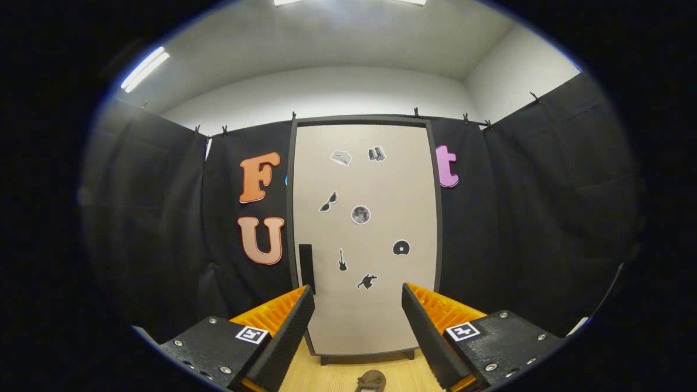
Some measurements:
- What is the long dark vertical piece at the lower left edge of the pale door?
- A door handle
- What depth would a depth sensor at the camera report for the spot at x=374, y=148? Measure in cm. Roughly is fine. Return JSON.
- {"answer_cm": 45}
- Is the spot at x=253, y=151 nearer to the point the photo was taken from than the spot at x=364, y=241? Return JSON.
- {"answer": false}
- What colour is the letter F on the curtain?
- Orange
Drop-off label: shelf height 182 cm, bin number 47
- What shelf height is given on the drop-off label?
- The shelf height is 182 cm.
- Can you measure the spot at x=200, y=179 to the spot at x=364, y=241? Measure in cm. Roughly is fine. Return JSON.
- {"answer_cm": 115}
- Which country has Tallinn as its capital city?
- Estonia
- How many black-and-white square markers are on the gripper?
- There are two square markers.
